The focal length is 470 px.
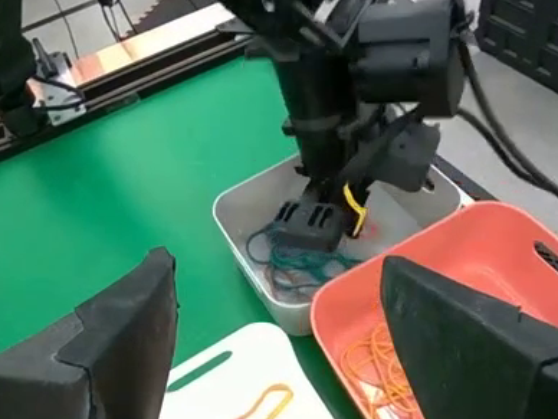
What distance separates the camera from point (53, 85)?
0.663 metres

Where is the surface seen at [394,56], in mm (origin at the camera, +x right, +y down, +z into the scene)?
(75, -99, 305)

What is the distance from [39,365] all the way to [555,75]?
6.772ft

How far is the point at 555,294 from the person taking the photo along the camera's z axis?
401 millimetres

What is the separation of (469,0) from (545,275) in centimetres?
218.1

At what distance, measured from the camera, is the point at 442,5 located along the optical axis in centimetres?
29.1

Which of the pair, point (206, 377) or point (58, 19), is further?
point (58, 19)

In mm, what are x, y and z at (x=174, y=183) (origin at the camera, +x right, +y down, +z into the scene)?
(-129, -32, 564)

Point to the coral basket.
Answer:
[521, 277]

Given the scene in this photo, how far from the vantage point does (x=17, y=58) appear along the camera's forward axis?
0.535 meters

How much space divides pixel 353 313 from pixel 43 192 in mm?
412

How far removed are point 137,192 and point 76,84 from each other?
0.852 feet

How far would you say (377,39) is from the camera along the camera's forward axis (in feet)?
1.016

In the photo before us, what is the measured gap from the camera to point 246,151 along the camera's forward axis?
587mm

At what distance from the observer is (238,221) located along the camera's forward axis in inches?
19.46

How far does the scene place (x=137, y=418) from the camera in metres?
0.075

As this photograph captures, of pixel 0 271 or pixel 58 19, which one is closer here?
pixel 0 271

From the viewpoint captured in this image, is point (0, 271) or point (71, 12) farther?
point (71, 12)
